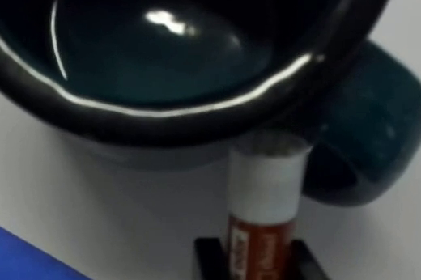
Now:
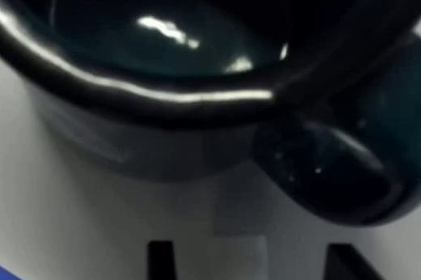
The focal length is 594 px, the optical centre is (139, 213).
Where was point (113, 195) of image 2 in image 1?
[117, 173]
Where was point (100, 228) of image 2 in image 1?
[106, 204]
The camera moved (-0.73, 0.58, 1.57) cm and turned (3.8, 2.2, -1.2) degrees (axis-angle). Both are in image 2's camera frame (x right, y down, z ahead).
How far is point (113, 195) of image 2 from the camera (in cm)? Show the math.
In image 1: (117, 173)
Lens distortion: small
With the camera's turn undone = (117, 173) rotated by (-3.8, -2.2, 1.2) degrees = (95, 212)
Shift in x = 95 - 113 = -18 px
Pixels from centre = 95 - 139 = -44 px
Depth = (focal length × move right - pixels from centre × move ahead) / shift = (594 × (-0.73) - (-44) × 1.57) / (-18) = (-433.62 - (-69.08)) / (-18) = -364.54 / (-18) = 20.3 cm
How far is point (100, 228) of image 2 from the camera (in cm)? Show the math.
In image 1: (106, 204)
Lens distortion: small
With the camera's turn undone = (106, 204) rotated by (-3.8, -2.2, 1.2) degrees = (83, 243)
Shift in x = 83 - 100 = -17 px
Pixels from centre = 83 - 139 = -56 px
Depth = (focal length × move right - pixels from centre × move ahead) / shift = (594 × (-0.73) - (-56) × 1.57) / (-17) = (-433.62 - (-87.92)) / (-17) = -345.7 / (-17) = 20.3 cm
